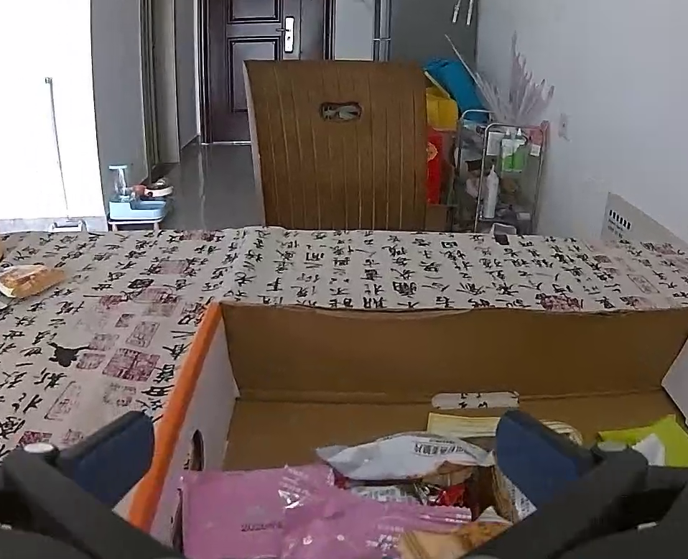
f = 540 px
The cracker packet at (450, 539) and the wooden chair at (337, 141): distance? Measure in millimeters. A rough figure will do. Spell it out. One thousand thirteen millimetres.
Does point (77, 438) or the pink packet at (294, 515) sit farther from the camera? Point (77, 438).
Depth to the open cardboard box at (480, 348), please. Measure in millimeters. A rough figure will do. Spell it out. Three hundred seventeen millimetres.
